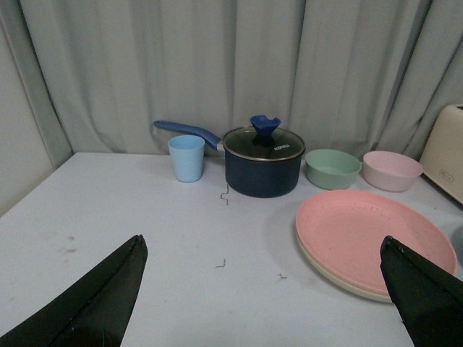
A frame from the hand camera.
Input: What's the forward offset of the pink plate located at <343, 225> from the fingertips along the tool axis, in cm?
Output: 30.7 centimetres.
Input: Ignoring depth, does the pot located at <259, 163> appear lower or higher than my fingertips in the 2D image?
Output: Higher.
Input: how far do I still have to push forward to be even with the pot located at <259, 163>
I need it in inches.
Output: 15.6 inches.
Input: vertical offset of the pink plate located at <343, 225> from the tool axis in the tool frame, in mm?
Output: 247 millimetres down.
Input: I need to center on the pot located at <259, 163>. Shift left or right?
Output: Right.
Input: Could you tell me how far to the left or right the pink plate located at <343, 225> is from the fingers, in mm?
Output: 183 millimetres to the right.
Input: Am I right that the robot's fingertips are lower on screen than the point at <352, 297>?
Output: No.
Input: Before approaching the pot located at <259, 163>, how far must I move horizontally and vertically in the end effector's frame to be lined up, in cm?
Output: 4.3 centimetres to the right and 17.3 centimetres down.
